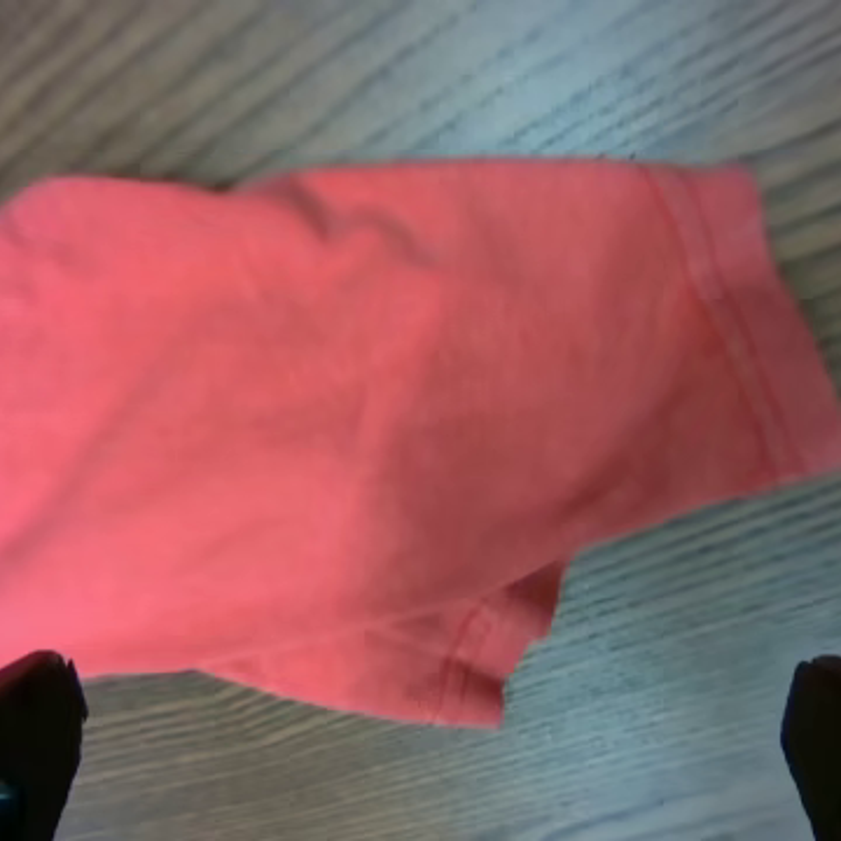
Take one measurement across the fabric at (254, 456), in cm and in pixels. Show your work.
Actual size ≈ 15.2 cm
Edge pixels: (227, 193), (280, 693)
Apparent size = √((280 - 227)² + (693 - 193)²) = 503 px
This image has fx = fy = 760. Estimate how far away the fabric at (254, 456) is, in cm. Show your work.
Depth = focal length · actual size / apparent size = 760 · 15.2 / 503 = 23.0 cm
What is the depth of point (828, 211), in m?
0.17
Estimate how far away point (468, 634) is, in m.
0.22
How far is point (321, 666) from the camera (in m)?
0.23
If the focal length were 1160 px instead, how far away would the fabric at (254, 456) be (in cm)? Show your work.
Depth = focal length · actual size / apparent size = 1160 · 15.2 / 503 = 35.1 cm
